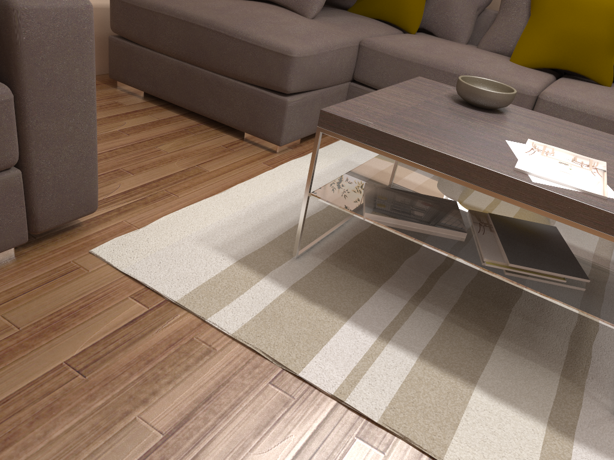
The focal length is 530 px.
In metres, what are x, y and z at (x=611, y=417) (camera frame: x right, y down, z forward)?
(0.85, 0.52, 1.48)

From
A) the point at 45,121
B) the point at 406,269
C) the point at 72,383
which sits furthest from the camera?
the point at 406,269

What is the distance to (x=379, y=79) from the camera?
2961mm

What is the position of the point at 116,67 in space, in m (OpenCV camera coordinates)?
(-1.12, -0.95, 3.11)

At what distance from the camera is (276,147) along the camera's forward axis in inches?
108

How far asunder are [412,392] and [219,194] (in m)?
1.19

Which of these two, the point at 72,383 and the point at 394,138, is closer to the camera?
the point at 72,383

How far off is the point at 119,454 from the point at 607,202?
1.32 meters

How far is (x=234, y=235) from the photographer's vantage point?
197cm

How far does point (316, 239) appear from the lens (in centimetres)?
203

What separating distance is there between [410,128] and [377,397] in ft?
2.61

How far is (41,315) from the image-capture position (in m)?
1.45

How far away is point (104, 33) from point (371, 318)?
8.62 ft

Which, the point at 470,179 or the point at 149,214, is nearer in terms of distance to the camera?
the point at 470,179

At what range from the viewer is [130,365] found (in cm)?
136

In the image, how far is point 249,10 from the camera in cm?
287

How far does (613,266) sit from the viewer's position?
5.59ft

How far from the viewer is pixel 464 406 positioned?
142 centimetres

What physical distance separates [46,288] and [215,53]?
159 centimetres

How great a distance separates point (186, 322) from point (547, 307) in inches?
50.0

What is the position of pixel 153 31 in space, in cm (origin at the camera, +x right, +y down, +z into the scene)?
(-82, -107, 286)

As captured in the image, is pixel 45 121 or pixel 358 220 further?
pixel 358 220

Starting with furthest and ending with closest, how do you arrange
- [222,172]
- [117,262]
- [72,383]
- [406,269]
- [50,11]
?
1. [222,172]
2. [406,269]
3. [117,262]
4. [50,11]
5. [72,383]
